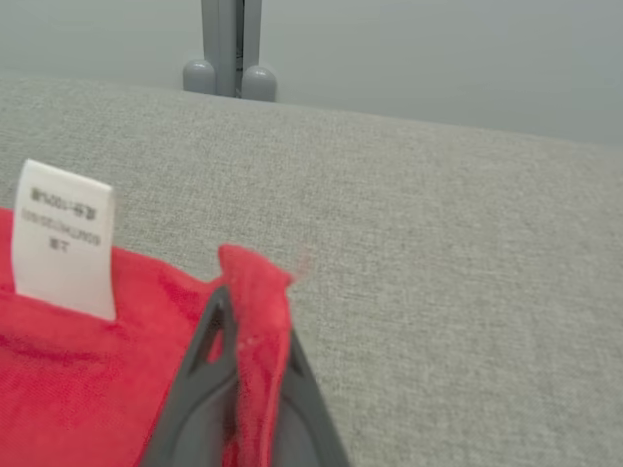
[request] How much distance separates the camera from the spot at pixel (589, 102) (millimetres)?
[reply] Roughly 547 millimeters.
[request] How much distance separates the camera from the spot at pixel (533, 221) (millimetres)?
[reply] Roughly 230 millimeters.
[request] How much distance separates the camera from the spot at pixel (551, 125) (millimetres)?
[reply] Roughly 569 millimeters.
